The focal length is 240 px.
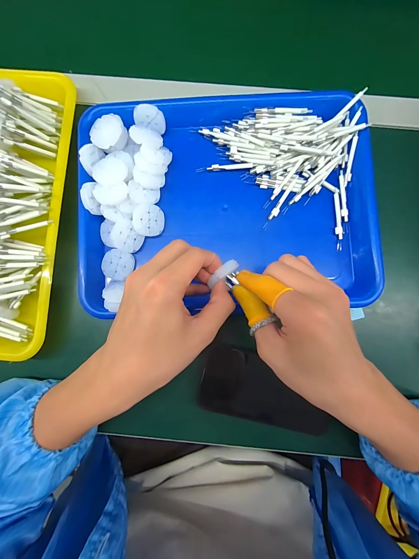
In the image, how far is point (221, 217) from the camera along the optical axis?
293 millimetres

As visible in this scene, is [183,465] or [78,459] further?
[183,465]

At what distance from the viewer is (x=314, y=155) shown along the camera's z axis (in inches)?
11.27

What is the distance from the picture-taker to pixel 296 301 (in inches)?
6.64

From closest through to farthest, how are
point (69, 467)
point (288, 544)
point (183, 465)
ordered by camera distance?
point (69, 467)
point (288, 544)
point (183, 465)

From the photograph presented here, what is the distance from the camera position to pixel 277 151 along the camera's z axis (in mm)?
275

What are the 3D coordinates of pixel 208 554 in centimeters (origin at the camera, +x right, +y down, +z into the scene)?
(-0.1, 25.7, 22.8)

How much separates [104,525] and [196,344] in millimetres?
183

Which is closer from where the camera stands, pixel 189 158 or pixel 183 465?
pixel 189 158

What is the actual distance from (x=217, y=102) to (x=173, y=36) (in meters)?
0.55

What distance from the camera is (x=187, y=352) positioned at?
0.651 feet

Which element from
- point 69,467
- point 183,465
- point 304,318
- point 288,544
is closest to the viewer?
point 304,318

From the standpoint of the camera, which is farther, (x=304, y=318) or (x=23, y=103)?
(x=23, y=103)

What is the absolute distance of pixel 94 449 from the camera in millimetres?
394

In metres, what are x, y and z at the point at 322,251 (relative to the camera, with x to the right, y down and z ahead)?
(0.135, -0.034, 0.293)

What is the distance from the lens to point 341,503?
0.878 ft

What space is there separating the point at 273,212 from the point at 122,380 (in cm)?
23.6

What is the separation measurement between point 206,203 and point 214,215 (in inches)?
0.67

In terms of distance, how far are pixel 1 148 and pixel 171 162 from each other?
18.9cm

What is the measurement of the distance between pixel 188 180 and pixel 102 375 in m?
0.23

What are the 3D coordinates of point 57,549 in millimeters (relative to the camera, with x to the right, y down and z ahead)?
(-132, 234, 212)

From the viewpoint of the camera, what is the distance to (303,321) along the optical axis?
16.0 centimetres

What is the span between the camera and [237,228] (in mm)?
293
